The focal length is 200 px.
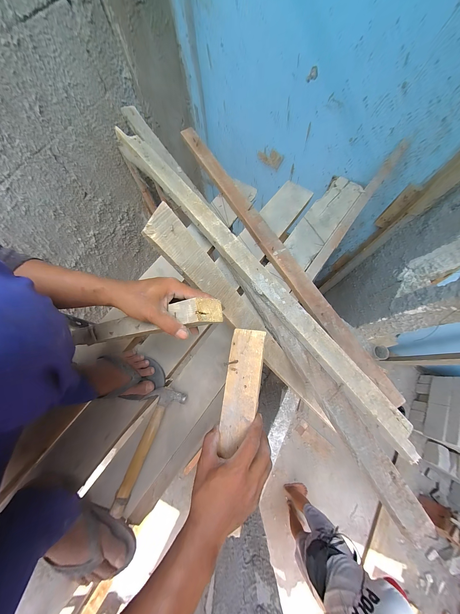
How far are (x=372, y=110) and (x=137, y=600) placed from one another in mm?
1354

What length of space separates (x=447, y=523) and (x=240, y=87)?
10.495ft

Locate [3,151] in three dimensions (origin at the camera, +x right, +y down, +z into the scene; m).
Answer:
(-0.641, -0.441, 0.576)

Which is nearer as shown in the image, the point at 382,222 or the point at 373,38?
the point at 373,38

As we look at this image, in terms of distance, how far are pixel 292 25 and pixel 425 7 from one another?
15.34 inches

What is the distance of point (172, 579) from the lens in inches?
8.83

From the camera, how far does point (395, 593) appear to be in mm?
907

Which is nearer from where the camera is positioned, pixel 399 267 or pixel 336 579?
pixel 399 267

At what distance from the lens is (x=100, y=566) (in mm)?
384

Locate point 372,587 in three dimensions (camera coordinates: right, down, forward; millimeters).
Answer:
(668, 1312, 951)

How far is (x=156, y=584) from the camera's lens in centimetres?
22.7

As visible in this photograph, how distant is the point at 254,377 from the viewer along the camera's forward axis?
0.34m

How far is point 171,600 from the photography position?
21.5 cm

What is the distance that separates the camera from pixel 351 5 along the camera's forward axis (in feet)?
1.99

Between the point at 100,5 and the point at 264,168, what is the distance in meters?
0.80

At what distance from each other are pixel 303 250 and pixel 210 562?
677 millimetres

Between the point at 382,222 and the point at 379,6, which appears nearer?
the point at 379,6

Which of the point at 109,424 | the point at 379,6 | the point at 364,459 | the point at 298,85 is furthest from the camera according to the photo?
the point at 298,85

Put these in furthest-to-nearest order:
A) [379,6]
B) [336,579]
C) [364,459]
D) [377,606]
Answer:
[336,579]
[377,606]
[379,6]
[364,459]

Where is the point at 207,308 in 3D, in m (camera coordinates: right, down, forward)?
(-0.032, 0.002, 0.294)

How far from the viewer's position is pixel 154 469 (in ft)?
1.50

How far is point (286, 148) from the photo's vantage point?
101.4 centimetres

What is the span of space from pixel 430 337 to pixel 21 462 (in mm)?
2651
